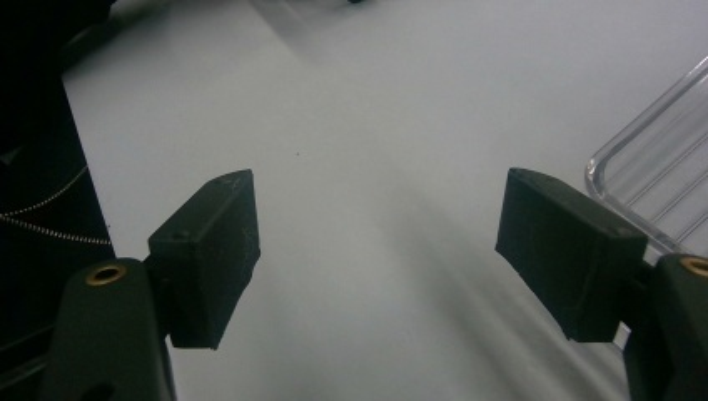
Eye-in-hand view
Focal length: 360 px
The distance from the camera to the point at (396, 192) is 17.3 centimeters.
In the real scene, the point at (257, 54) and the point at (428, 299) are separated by 19.6 centimeters, point to point.
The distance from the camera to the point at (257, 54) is 24.6 centimeters.
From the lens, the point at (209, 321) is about 7.4 centimeters away.
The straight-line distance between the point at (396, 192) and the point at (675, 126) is 12.1 centimeters.
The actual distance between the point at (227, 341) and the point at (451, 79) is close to 17.1 centimeters.
